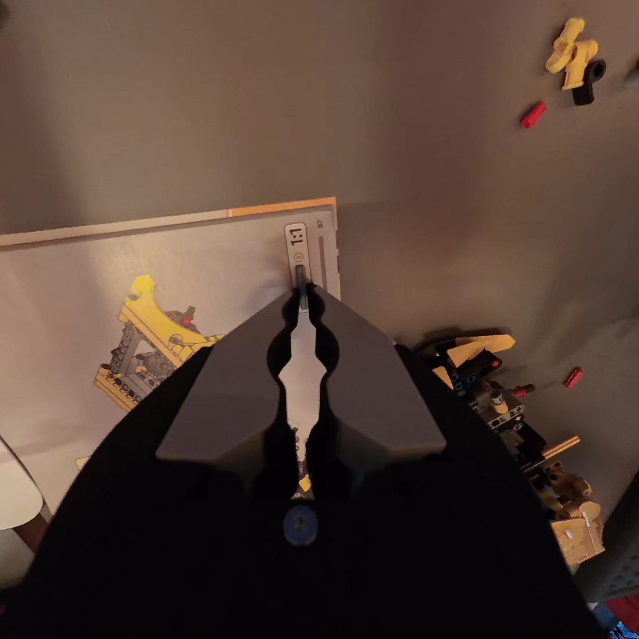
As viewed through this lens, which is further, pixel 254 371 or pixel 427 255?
pixel 427 255

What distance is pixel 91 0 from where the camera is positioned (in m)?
0.095

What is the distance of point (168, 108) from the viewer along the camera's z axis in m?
0.112

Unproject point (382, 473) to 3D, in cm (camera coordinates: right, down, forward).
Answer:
(1.3, 3.1, 6.1)

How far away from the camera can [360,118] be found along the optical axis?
12.6cm

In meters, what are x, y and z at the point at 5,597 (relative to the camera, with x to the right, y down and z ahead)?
(-0.224, 0.198, 0.206)

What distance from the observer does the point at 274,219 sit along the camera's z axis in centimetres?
13.6

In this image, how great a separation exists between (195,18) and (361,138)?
7.3 centimetres

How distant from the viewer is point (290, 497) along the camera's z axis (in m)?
0.210

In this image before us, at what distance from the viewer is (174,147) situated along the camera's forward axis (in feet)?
0.385

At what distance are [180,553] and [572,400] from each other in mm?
287

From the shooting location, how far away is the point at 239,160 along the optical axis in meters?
0.124

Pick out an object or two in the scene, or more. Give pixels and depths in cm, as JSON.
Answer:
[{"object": "thin grey axle", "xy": [300, 277], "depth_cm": 14.9}, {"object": "instruction booklet", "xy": [67, 308], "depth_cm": 13.4}]

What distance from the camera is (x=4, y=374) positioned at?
0.141m

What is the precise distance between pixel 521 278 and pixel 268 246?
14.7 cm

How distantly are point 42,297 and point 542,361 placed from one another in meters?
0.292

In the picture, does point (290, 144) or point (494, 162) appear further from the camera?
point (494, 162)

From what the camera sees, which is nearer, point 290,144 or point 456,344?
point 290,144
